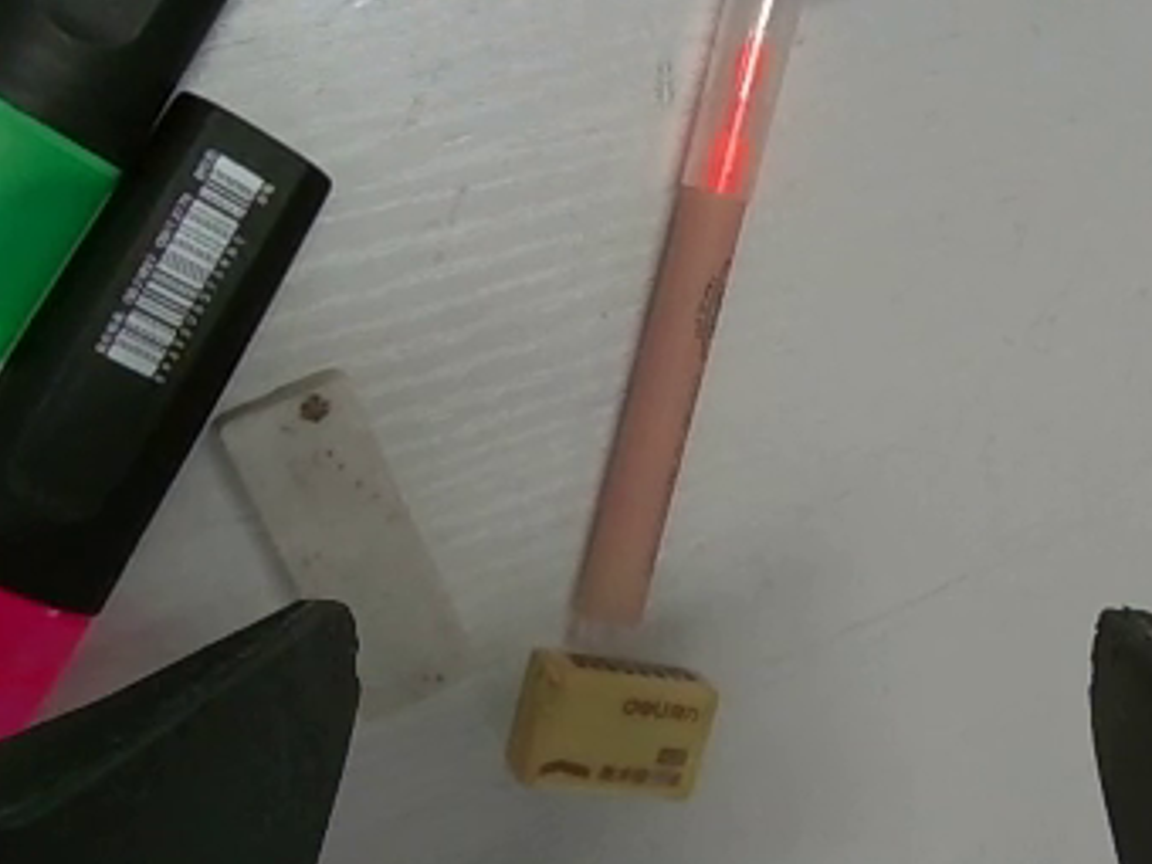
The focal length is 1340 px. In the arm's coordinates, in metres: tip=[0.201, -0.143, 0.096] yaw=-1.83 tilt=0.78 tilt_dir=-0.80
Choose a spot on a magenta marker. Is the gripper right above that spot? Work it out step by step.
Magenta marker: at (25, 530)
Spot straight below the gripper: (503, 482)
Offset right in the picture ≈ -0.071 m
Offset up in the picture ≈ 0.004 m
Picture right, in the arm's axes = (cos(yaw), sin(yaw)) = (cos(-1.83), sin(-1.83)) = (-0.256, -0.967)
Picture up, in the arm's axes = (-sin(yaw), cos(yaw)) = (0.967, -0.256)
Move = offset right * picture right + offset up * picture up = -0.071 * (-0.256, -0.967) + 0.004 * (0.967, -0.256) = (0.022, 0.068) m
New position = tip + move = (0.201, -0.143) + (0.022, 0.068) = (0.223, -0.075) m
Distance to move = sqrt(0.022^2 + 0.068^2) = 0.071 m
Lined up (within 0.02 m)? 0.071 >= 0.02, so no
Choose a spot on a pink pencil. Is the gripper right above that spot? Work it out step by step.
Pink pencil: at (757, 35)
Spot straight below the gripper: (503, 482)
Offset right in the picture ≈ 0.044 m
Offset up in the picture ≈ 0.073 m
Picture right, in the arm's axes = (cos(yaw), sin(yaw)) = (cos(-1.83), sin(-1.83)) = (-0.256, -0.967)
Picture up, in the arm's axes = (-sin(yaw), cos(yaw)) = (0.967, -0.256)
Move = offset right * picture right + offset up * picture up = 0.044 * (-0.256, -0.967) + 0.073 * (0.967, -0.256) = (0.059, -0.061) m
New position = tip + move = (0.201, -0.143) + (0.059, -0.061) = (0.260, -0.204) m
Distance to move = sqrt(0.059^2 + (-0.061)^2) = 0.085 m
Lined up (within 0.02 m)? 0.085 >= 0.02, so no
